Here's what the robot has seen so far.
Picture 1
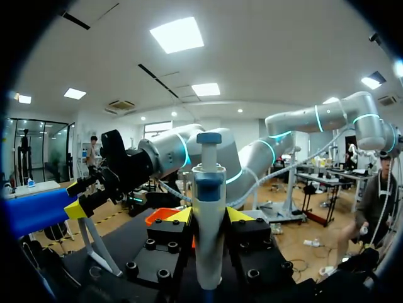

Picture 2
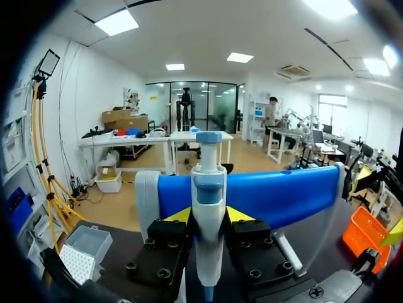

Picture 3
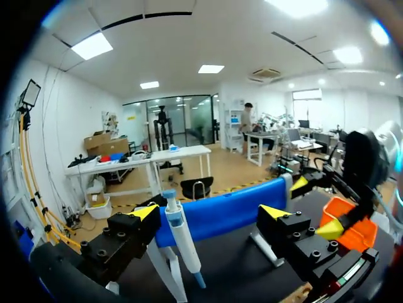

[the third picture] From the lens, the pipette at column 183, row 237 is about 0.15 m away.
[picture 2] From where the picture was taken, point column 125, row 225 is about 1.10 m away.
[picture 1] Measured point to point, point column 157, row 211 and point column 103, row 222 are 1.89 m apart.
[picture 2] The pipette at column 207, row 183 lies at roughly 0.08 m from the camera.
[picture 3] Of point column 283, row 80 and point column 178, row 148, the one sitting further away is point column 283, row 80.
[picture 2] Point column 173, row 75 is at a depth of 4.74 m.
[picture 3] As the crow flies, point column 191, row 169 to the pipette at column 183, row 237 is 3.14 m.
